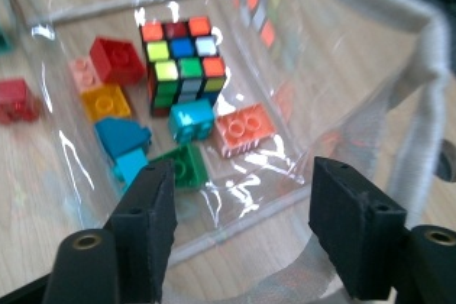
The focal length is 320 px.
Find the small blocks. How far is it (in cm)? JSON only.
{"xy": [245, 133], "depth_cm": 26.6}
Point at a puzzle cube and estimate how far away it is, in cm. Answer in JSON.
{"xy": [180, 54], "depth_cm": 23.5}
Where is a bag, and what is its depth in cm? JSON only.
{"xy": [316, 94], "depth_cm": 32.0}
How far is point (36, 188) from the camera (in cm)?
23.9
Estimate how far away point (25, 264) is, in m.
0.221
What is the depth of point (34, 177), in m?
0.241
